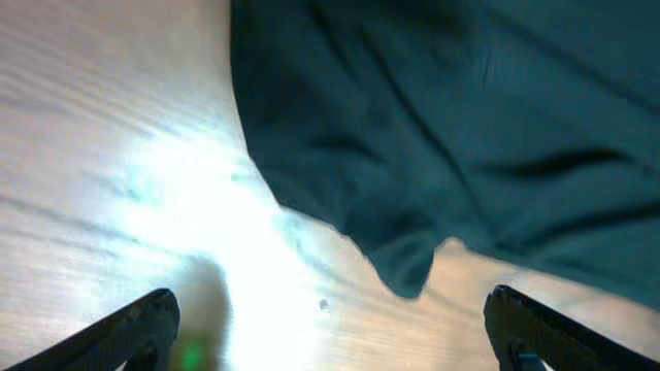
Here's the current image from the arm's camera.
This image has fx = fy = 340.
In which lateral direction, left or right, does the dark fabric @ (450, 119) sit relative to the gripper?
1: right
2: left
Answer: 1: right
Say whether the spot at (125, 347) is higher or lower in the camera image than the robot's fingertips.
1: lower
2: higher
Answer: 1: lower
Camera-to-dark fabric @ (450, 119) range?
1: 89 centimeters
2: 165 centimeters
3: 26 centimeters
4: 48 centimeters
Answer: 3: 26 centimeters
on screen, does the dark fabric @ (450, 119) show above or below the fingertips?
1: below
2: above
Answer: 2: above
